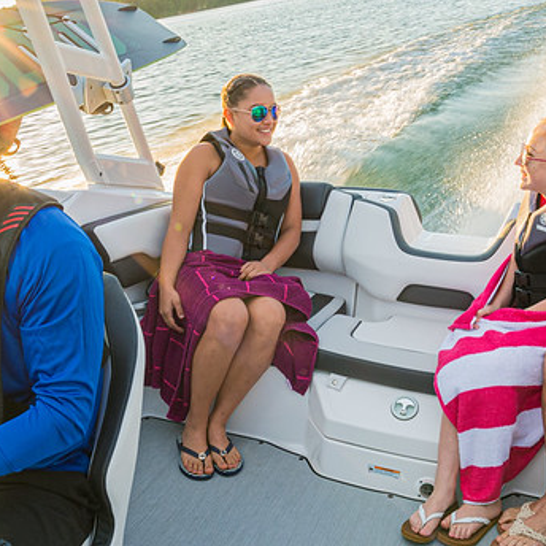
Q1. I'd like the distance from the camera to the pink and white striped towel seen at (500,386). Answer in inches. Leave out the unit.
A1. 76.9

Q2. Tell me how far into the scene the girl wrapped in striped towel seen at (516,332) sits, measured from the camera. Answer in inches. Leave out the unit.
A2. 79.0

